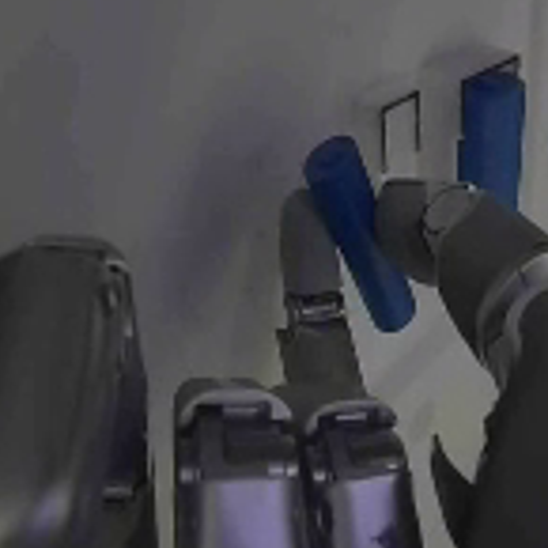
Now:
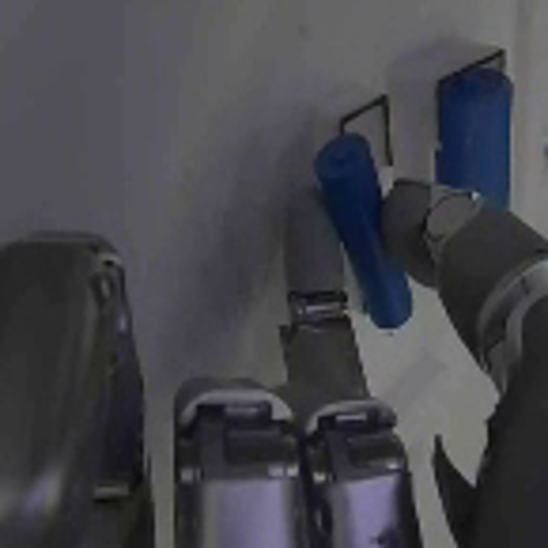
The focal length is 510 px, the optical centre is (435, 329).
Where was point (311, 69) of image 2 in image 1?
[355, 65]
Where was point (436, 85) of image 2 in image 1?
[460, 83]
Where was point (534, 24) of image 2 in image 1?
[546, 32]
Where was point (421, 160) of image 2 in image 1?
[444, 151]
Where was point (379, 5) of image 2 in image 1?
[413, 12]
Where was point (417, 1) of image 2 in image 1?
[444, 10]
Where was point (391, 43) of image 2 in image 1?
[421, 45]
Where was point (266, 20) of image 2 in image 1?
[320, 22]
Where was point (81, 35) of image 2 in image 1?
[171, 24]
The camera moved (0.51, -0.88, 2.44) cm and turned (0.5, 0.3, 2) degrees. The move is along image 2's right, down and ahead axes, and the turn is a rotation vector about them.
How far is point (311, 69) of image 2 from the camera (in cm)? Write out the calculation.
In image 1: (355, 65)
Lens distortion: too large to triangulate
Estimated depth ≈ 13.4 cm
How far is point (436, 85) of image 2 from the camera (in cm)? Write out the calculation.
In image 1: (460, 83)
Lens distortion: too large to triangulate
Estimated depth ≈ 15.6 cm
